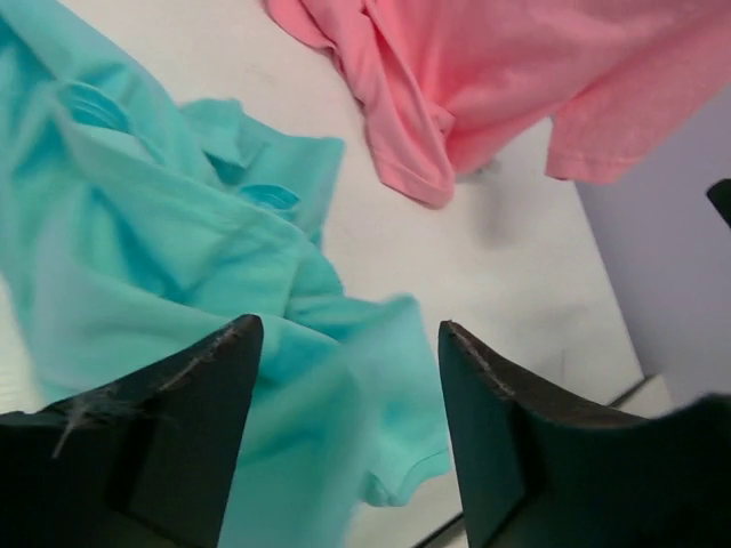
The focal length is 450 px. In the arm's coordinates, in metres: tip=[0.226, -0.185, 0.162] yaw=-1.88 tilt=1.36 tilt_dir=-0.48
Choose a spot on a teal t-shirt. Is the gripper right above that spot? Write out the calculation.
Teal t-shirt: pixel (158, 222)
Spot straight below the gripper: (187, 389)
Gap right in the picture ~ -0.052 m
Gap up in the picture ~ 0.051 m
Picture right, in the arm's axes = (cos(yaw), sin(yaw)) = (cos(-1.88), sin(-1.88)) = (-0.304, -0.953)
Picture up, in the arm's axes = (-sin(yaw), cos(yaw)) = (0.953, -0.304)
Move = gap right * picture right + gap up * picture up = -0.052 * (-0.304, -0.953) + 0.051 * (0.953, -0.304) = (0.064, 0.034) m
New position = tip + move = (0.226, -0.185) + (0.064, 0.034) = (0.290, -0.151) m
Distance to move = sqrt(0.064**2 + 0.034**2) = 0.072 m
Lined up (within 0.02 m)? 0.072 >= 0.02, so no
